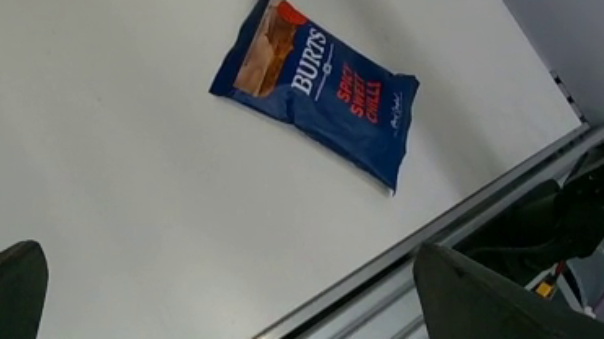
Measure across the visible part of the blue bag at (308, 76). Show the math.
Actual size ≈ 18.1 cm
Edge pixels: (238, 39), (408, 130)
Size in pixels = √((408 − 238)² + (130 − 39)²) = 193 px
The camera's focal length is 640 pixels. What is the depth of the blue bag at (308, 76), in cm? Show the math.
Distance = focal length × actual size ÷ size in pixels = 640 × 18.1 ÷ 193 = 60.0 cm
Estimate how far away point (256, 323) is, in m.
0.481
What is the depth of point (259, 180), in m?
0.531
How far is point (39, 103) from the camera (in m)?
0.467
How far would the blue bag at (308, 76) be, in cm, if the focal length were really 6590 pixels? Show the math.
Distance = focal length × actual size ÷ size in pixels = 6590 × 18.1 ÷ 193 = 618.0 cm
